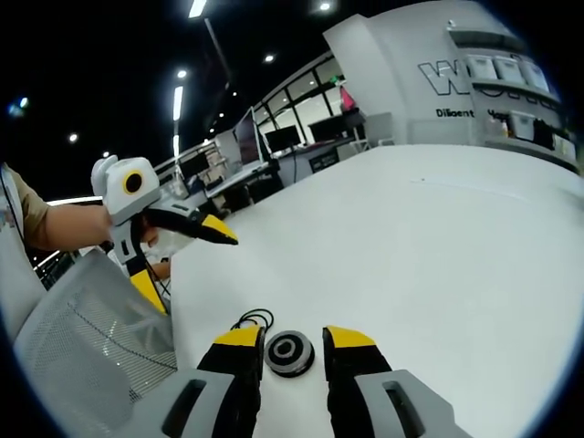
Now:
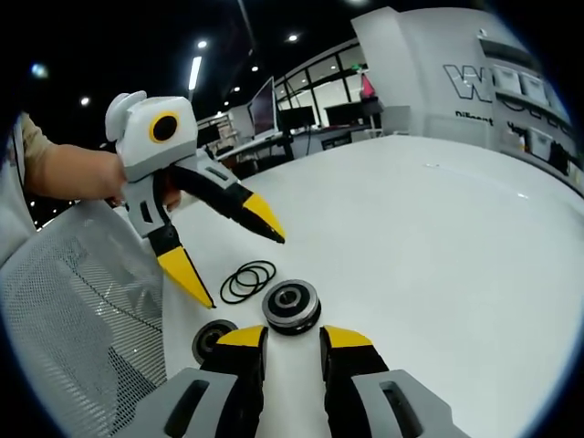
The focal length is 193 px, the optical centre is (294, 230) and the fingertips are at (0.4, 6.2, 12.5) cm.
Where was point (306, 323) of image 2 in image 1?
[303, 367]
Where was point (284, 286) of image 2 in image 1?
[281, 338]
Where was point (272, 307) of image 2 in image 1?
[272, 357]
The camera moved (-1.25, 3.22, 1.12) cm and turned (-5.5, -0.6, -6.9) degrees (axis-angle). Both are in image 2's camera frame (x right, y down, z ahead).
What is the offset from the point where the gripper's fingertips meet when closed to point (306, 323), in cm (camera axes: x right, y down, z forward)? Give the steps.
Same point in image 1: (303, 367)
Lens distortion: too large to triangulate
Depth by eye ≈ 12.3 cm
Right of the camera ≈ 0.8 cm
Down from the camera ≈ 6.5 cm
From the fingertips = (right, down, depth) - fingertips = (0.8, 6.5, 12.3) - (0.4, 6.2, 12.5) = (0.4, 0.3, -0.2) cm
If I closed now, would that point be between the fingertips? yes
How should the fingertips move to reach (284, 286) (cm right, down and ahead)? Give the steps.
Same point in image 1: (281, 338)
Lens distortion: too large to triangulate
Depth by eye ≈ 14.5 cm
Right of the camera = (x - centre x) · depth / focal length = (284 - 294) · 14.5 / 193 = -0.8 cm
Down from the camera = (y - centre y) · depth / focal length = (286 - 230) · 14.5 / 193 = 4.2 cm
From the fingertips = (right, down, depth) - fingertips = (-0.8, 4.2, 14.5) - (0.4, 6.2, 12.5) = (-1.2, -2.0, 2.0) cm
If I closed now, would that point be between the fingertips? no
